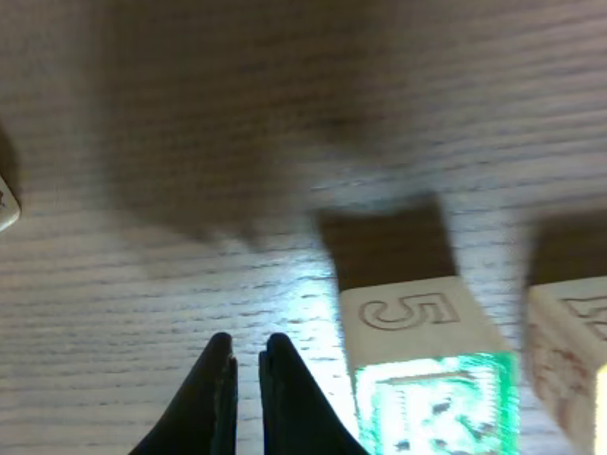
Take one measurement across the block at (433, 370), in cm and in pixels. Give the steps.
Actual span ≈ 3.0 cm
Edge pixels: (353, 380), (516, 361)
Span in pixels = √((516 − 353)² + (380 − 361)²) = 164 px
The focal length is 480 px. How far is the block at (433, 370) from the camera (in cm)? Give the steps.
Distance = focal length × actual span ÷ span in pixels = 480 × 3.0 ÷ 164 = 8.8 cm
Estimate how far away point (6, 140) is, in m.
0.116
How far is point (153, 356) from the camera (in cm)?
13.0
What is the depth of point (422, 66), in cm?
10.2
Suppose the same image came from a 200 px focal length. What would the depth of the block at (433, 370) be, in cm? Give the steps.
Distance = focal length × actual span ÷ span in pixels = 200 × 3.0 ÷ 164 = 3.7 cm
